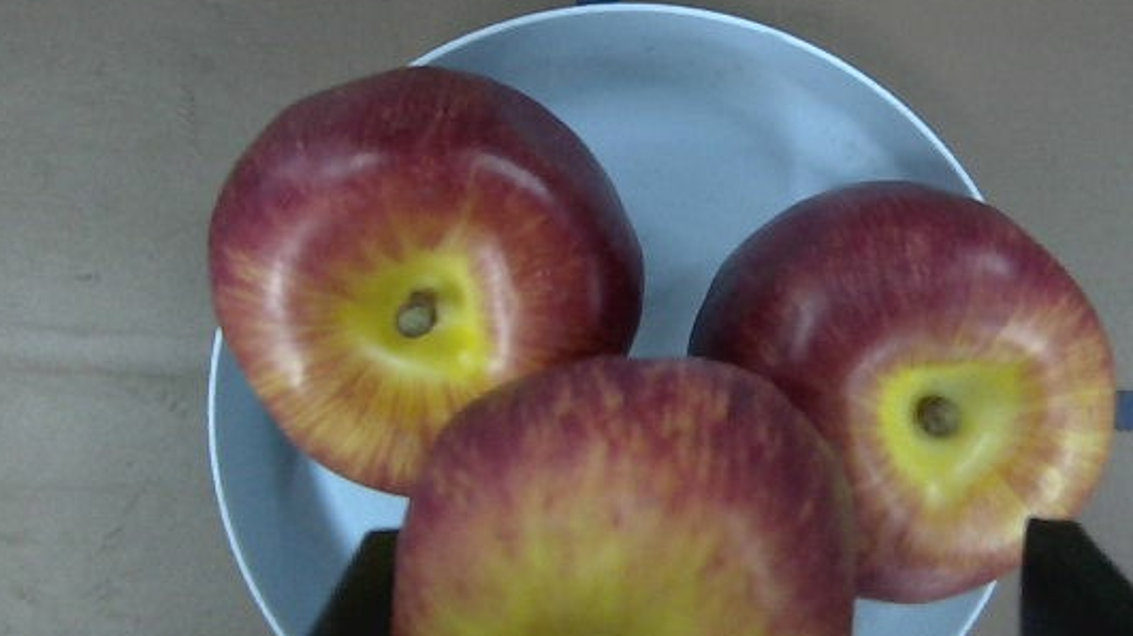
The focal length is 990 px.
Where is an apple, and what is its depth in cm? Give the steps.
Location: (421, 244)
Endpoints: (241, 368), (583, 145)
Size in pixels = sqrt((583 - 241)^2 + (368 - 145)^2) = 408 px
Real size: about 6.8 cm
Depth = focal length * real size / size in pixels = 990 * 6.8 / 408 = 16.5 cm
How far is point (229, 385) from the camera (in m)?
0.21
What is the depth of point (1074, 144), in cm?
23.6
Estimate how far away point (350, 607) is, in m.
0.12
